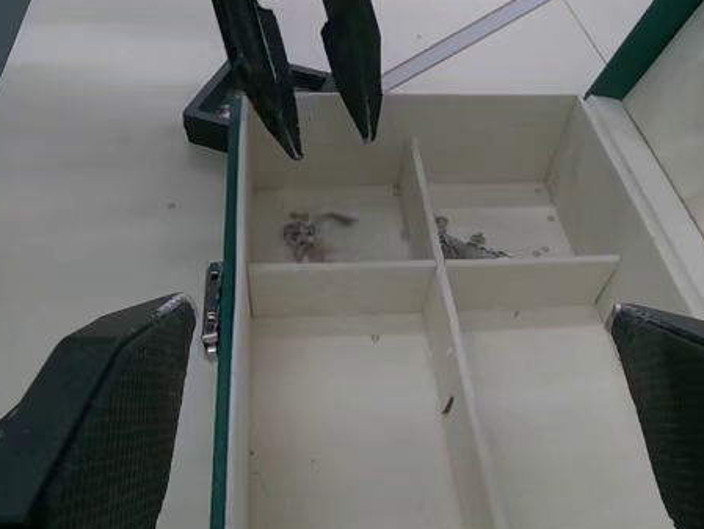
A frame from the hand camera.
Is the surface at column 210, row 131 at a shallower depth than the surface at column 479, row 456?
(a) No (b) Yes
(a)
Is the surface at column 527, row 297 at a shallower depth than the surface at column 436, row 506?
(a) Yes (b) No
(b)
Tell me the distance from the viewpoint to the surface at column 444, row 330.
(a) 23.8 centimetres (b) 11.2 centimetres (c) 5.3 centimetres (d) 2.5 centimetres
(a)
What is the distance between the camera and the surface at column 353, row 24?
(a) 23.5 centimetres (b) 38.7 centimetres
(a)
